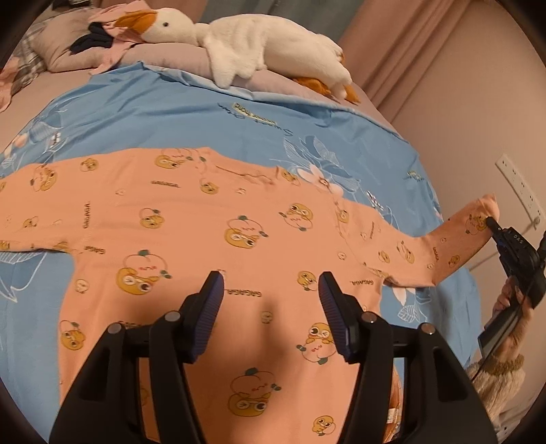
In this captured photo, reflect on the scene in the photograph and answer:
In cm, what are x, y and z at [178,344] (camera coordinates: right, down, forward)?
(-3.6, 4.5, 6.3)

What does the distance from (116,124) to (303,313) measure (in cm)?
36.2

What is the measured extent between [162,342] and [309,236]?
8.63 inches

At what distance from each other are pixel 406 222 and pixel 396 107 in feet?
4.371

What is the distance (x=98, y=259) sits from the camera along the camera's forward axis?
0.435ft

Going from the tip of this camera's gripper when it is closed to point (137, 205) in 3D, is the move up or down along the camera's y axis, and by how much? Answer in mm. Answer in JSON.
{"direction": "up", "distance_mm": 53}

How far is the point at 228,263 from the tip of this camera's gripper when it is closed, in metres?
0.076

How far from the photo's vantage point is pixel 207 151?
27.2cm

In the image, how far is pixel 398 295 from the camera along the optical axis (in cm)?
26.7

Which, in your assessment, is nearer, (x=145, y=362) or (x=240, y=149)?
(x=145, y=362)

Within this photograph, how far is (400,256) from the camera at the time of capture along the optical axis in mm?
325

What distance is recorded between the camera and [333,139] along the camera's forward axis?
508mm

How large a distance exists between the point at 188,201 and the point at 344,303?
19.0 centimetres

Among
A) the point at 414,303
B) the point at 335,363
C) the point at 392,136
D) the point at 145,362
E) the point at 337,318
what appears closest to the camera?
the point at 337,318

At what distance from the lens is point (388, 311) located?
242 mm

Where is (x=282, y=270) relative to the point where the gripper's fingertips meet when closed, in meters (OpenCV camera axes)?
(0.009, 0.014, 0.083)

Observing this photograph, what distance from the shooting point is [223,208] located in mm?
229

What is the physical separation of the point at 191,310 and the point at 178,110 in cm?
34.6

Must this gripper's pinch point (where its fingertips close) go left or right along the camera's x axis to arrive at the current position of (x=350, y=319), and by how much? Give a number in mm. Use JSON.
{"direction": "right", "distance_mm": 32}

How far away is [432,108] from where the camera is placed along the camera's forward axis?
97.1 cm

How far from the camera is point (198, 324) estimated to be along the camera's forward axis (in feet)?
0.242

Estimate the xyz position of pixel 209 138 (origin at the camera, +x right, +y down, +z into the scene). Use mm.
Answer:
(-101, -133, 298)

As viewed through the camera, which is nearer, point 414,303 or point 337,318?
point 337,318

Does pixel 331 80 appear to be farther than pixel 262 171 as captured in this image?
Yes

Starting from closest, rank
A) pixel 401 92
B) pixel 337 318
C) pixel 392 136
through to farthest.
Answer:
pixel 337 318
pixel 392 136
pixel 401 92

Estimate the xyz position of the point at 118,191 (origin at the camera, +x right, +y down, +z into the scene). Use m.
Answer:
(-0.169, -0.035, 0.180)

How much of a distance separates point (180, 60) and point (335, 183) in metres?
0.496
